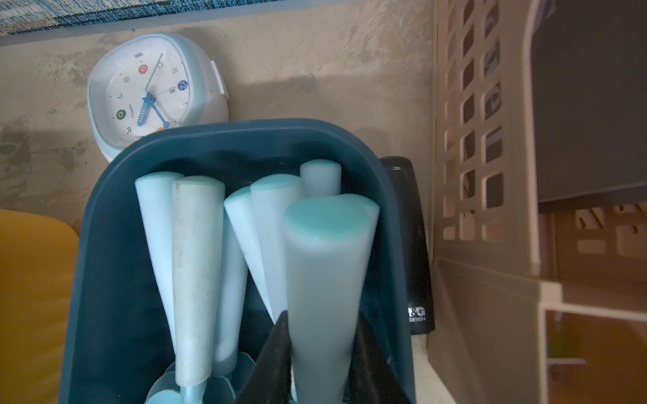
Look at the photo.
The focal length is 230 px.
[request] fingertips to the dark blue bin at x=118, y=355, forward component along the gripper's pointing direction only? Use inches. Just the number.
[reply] 0.6
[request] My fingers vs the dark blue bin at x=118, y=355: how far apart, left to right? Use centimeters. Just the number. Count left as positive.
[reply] 11.8
